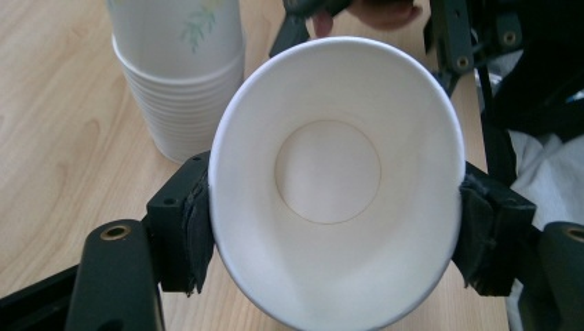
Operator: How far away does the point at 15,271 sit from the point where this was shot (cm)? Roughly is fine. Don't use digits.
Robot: Nineteen centimetres.
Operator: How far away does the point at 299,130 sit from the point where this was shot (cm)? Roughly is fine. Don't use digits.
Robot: Thirteen centimetres.
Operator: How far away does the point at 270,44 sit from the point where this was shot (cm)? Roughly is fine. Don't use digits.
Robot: Thirty-one centimetres.
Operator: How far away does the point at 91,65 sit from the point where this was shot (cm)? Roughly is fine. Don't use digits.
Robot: Twenty-seven centimetres.
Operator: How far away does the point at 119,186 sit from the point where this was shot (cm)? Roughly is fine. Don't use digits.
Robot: Twenty-two centimetres.
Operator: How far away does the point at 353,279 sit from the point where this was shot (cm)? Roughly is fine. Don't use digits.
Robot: Nine centimetres.
